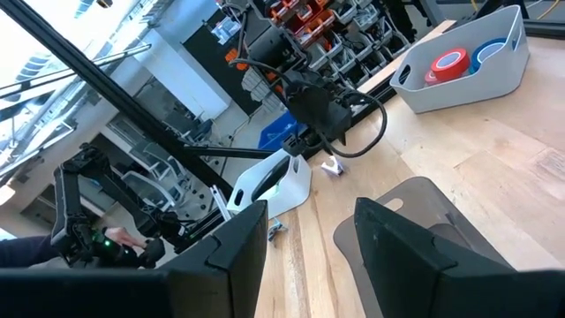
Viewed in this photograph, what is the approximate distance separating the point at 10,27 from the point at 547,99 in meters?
4.67

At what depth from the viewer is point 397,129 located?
1.915 ft

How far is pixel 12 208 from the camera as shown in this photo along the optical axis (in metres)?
4.33

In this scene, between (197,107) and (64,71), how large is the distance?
6.408 ft

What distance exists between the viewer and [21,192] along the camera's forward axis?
14.398 ft

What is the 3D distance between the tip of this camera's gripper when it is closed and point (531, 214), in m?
0.33

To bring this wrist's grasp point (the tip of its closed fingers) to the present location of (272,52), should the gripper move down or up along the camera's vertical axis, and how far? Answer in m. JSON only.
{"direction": "up", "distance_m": 0.193}

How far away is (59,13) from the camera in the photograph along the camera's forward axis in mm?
3526

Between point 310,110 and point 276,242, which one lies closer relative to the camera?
point 310,110

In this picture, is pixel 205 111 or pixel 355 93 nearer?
pixel 355 93

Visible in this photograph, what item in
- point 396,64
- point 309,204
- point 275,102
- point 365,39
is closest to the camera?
point 309,204

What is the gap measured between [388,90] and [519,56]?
27.5 centimetres

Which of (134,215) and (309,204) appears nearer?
(309,204)

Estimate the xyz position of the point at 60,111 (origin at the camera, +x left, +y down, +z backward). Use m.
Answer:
(3.470, -0.771, -4.389)

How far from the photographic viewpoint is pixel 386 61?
228.2cm

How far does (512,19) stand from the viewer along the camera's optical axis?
46.8cm

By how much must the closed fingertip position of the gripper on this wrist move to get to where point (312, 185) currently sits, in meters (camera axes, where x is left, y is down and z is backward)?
(-0.056, 0.036, -0.549)

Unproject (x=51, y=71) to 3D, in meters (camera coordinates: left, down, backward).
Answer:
(3.213, -1.237, -3.908)

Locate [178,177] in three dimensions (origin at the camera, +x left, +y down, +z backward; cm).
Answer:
(140.0, 22.4, -381.0)

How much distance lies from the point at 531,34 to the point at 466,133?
0.24 metres

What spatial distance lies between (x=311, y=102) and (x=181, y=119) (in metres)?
5.14

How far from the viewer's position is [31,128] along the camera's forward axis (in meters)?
4.26

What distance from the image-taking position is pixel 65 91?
14.316 feet

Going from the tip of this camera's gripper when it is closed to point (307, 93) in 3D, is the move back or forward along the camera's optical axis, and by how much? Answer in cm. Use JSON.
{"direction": "forward", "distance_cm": 32.2}

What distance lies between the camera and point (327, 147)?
587 mm

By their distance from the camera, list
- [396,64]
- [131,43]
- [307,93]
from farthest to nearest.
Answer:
1. [131,43]
2. [396,64]
3. [307,93]

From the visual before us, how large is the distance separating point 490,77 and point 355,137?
0.968 ft
